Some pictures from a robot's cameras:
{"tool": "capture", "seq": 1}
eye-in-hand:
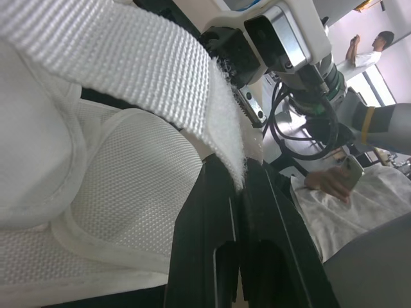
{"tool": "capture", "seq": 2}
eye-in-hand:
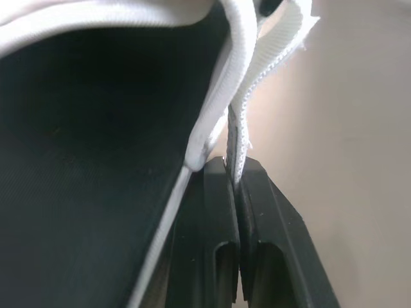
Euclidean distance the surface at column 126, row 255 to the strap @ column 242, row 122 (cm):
4.8
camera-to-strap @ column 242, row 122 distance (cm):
6.6
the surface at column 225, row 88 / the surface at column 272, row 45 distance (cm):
1.5
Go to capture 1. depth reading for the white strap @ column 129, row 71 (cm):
6.2
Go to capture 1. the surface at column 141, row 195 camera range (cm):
11.2
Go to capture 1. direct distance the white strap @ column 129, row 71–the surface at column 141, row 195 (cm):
6.4
